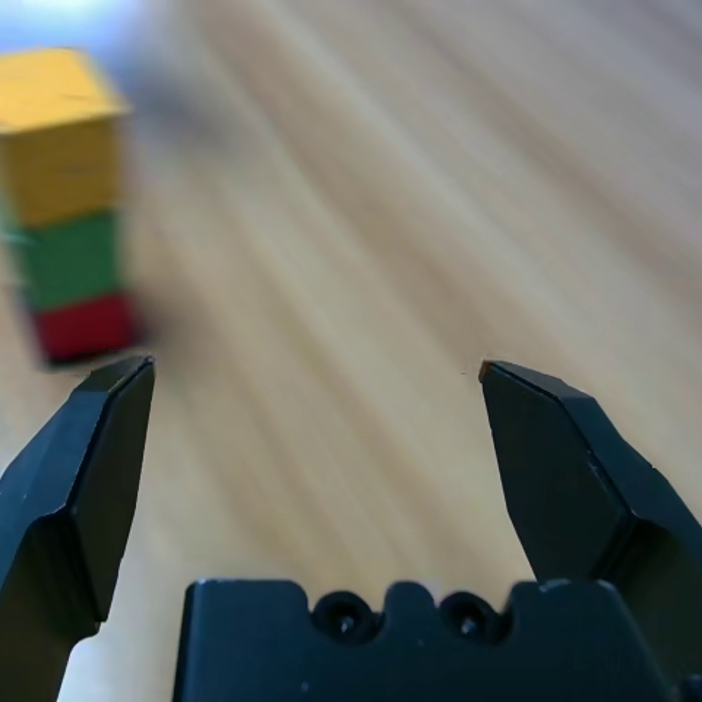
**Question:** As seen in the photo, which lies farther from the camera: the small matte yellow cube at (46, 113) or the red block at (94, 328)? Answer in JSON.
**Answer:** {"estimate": "red block"}

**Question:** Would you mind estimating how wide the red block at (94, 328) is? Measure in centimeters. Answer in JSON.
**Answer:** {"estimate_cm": 3.9}

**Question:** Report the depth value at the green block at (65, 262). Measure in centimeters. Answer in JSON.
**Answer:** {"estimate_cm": 21.0}

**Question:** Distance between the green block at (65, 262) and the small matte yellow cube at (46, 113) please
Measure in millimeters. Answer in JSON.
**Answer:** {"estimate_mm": 55}

